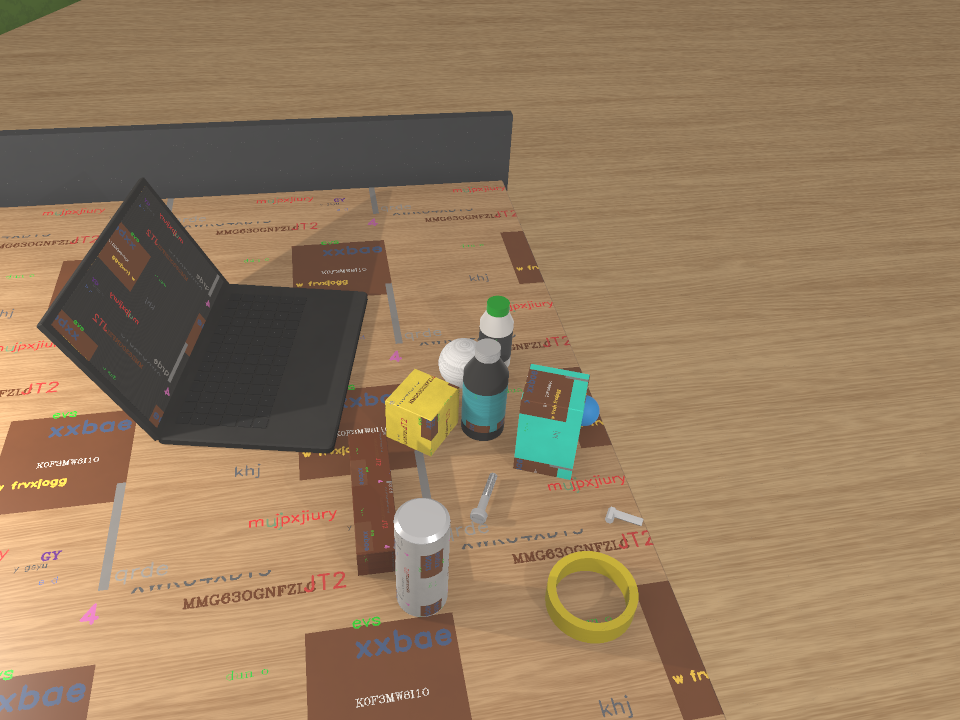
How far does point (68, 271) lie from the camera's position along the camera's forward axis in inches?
48.35

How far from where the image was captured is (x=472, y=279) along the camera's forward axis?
4.142ft

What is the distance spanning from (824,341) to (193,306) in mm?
1769

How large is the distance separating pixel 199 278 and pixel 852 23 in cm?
421.5

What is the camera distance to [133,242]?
1.032 m

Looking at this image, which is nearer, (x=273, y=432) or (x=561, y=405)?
(x=561, y=405)

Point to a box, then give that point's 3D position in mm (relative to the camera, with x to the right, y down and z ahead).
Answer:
(422,412), at (-68, 62, 953)

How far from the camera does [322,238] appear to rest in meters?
1.327

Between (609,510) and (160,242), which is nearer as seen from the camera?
(609,510)

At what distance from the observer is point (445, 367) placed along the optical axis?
3.422 ft

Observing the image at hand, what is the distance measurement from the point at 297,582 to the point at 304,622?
0.048 meters

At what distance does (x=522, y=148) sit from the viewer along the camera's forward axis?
3014 mm

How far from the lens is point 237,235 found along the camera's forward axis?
1.322 metres

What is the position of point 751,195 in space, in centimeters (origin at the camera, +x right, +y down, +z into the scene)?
(95.4, -57.8, 283.4)

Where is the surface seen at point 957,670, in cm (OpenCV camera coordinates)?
(90.6, 58.9, 153.0)

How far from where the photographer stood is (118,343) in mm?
954

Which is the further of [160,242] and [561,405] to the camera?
[160,242]

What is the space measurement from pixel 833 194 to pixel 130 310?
2578 millimetres
